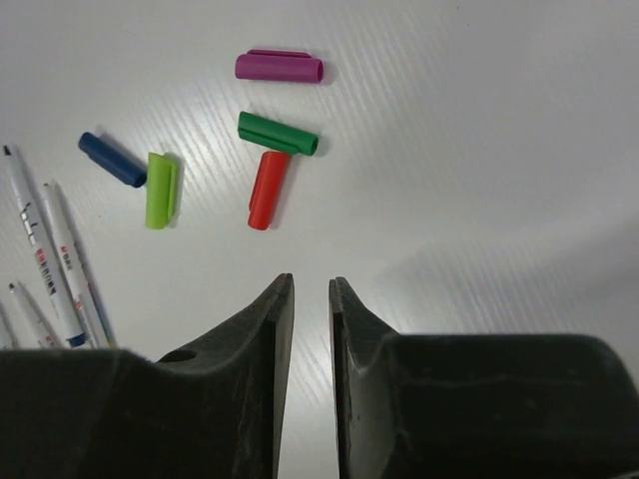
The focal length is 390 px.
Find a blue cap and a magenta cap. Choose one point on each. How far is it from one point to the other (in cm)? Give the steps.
Blue cap: pixel (105, 155), depth ≈ 21.8 cm
Magenta cap: pixel (272, 65), depth ≈ 18.4 cm
Gap in the image plane ≈ 10.4 cm
Depth gap = 21.8 − 18.4 = 3.4 cm
Straight-line distance = √(gap in the image plane² + depth gap²) = √(10.4² + 3.4²) = 10.9 cm
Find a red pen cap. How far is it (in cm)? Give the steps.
Location: (274, 164)
Edges: (256, 229), (277, 151)
Span in pixels = √((277 − 256)² + (229 − 151)²) = 81 px
True span ≈ 4.0 cm
Distance from the camera = focal length × true span / span in pixels = 390 × 4.0 / 81 = 19.3 cm
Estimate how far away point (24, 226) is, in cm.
24.4
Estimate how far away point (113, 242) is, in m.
0.238
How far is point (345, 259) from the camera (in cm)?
20.2
